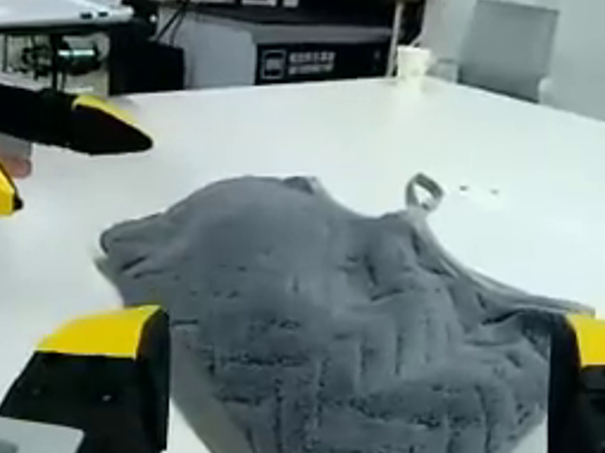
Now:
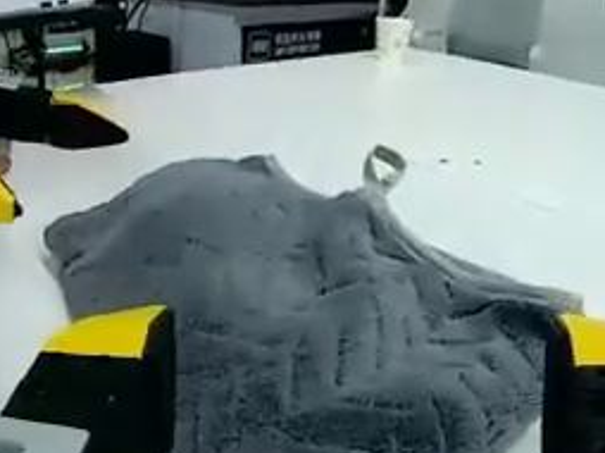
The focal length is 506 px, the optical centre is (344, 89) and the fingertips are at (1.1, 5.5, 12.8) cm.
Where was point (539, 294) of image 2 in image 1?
[557, 305]
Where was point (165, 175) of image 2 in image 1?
[220, 189]
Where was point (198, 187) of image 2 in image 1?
[255, 202]
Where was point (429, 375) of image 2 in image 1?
[469, 368]
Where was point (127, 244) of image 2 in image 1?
[196, 251]
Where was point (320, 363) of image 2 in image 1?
[384, 355]
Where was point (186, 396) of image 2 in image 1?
[268, 383]
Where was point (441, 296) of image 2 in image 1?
[474, 305]
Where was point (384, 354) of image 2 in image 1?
[432, 350]
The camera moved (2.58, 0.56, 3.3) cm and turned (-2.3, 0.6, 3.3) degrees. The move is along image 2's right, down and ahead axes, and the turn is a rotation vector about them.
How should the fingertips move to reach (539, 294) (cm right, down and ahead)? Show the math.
Same point in image 1: (557, 305)
Lens distortion: too large to triangulate
Depth ≈ 18.0 cm
Right of the camera ≈ 7.8 cm
Down from the camera ≈ 8.2 cm
From the fingertips = (right, down, depth) − fingertips = (7.8, 8.2, 18.0) − (1.1, 5.5, 12.8) = (6.7, 2.7, 5.2) cm
Between the fingers? no
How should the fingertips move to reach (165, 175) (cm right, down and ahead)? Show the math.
Same point in image 1: (220, 189)
Lens distortion: too large to triangulate
Depth ≈ 26.8 cm
Right of the camera ≈ -10.0 cm
Down from the camera ≈ 4.8 cm
From the fingertips = (right, down, depth) − fingertips = (-10.0, 4.8, 26.8) − (1.1, 5.5, 12.8) = (-11.1, -0.7, 14.0) cm
Between the fingers? no
